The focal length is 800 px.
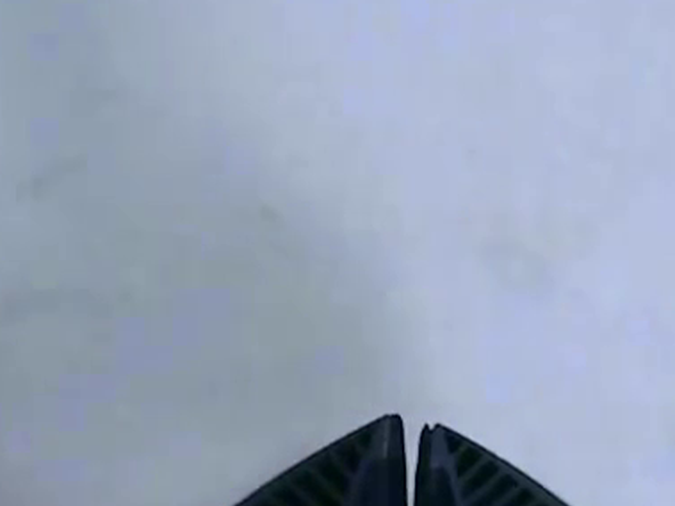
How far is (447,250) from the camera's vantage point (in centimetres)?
14.4

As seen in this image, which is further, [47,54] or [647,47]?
[47,54]

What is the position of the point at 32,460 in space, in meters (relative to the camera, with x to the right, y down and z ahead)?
(-0.059, 0.041, 0.164)

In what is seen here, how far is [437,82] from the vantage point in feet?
0.47

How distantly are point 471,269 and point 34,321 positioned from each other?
84 millimetres

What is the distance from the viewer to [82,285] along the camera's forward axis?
6.30 inches

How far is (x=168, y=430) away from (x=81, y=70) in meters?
0.07

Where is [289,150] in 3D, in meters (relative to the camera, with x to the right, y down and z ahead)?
(-0.008, -0.018, 0.150)

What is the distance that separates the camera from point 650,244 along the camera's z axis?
0.446ft

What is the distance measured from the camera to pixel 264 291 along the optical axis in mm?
152

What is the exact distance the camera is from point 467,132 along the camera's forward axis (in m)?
0.14

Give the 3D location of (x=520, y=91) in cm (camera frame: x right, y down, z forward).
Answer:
(3.2, -2.9, 14.2)

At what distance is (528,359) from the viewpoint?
141mm

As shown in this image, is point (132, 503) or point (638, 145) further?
point (132, 503)

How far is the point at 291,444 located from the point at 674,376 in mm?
72

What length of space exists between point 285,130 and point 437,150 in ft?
0.09

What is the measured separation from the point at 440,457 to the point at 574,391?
0.04 m

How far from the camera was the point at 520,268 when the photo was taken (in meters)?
0.14

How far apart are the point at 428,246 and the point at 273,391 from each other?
4.0cm

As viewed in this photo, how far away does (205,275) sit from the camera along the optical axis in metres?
0.15
